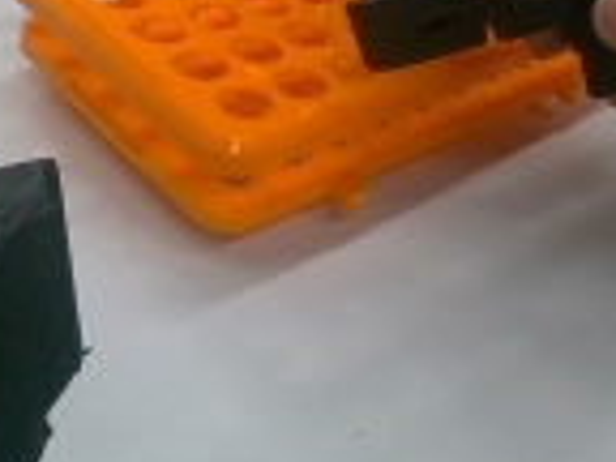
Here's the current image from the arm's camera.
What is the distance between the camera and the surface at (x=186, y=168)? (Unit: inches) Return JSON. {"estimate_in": 11.7}
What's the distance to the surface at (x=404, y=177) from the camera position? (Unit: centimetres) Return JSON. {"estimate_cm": 35.1}
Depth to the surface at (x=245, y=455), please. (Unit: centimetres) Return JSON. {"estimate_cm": 25.1}
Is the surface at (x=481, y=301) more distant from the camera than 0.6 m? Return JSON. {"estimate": false}
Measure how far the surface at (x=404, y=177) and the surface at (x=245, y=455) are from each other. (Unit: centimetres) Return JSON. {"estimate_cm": 13.8}
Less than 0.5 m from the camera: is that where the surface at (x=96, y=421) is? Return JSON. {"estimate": true}
